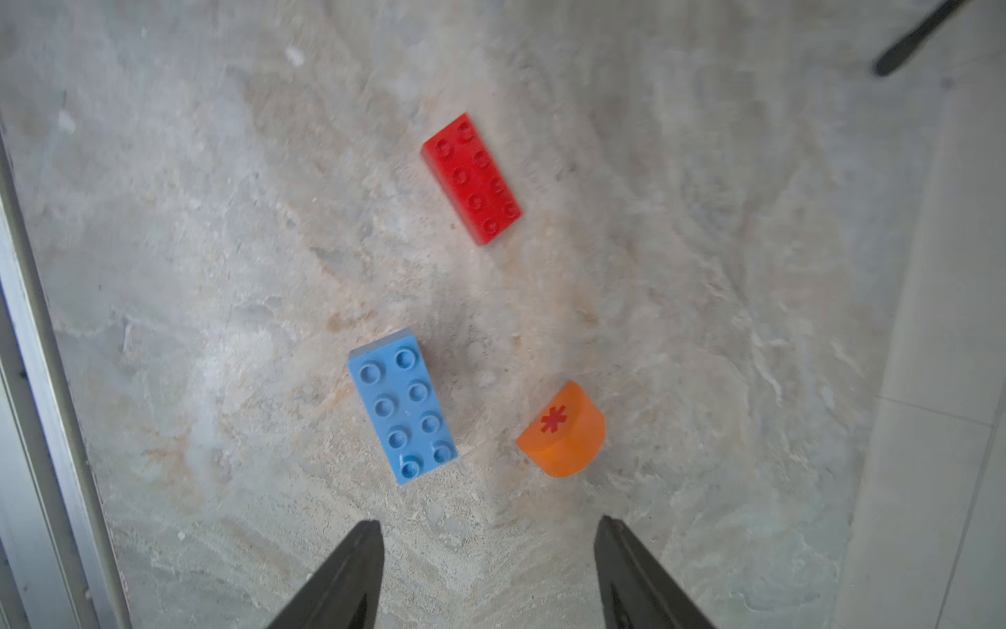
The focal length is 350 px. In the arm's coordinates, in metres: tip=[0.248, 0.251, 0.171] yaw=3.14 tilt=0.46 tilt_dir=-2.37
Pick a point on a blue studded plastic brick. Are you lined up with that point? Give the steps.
Blue studded plastic brick: pixel (389, 372)
Going straight down, the gripper lands at: (435, 421)
Gap right in the picture: about -0.020 m
Gap up in the picture: about 0.023 m
Picture right, in the arm's axes = (cos(yaw), sin(yaw)) = (cos(3.14), sin(3.14)) = (-1.000, 0.002)
Picture up, in the arm's axes = (-sin(yaw), cos(yaw)) = (-0.002, -1.000)
Move = gap right * picture right + gap up * picture up = -0.020 * (-1.000, 0.002) + 0.023 * (-0.002, -1.000) = (0.020, -0.023) m
New position = tip + move = (0.248, 0.251) + (0.020, -0.023) = (0.268, 0.228) m
Length of the move = sqrt(0.020^2 + (-0.023)^2) = 0.030 m
Lined up (within 0.02 m)? 0.030 >= 0.02, so no
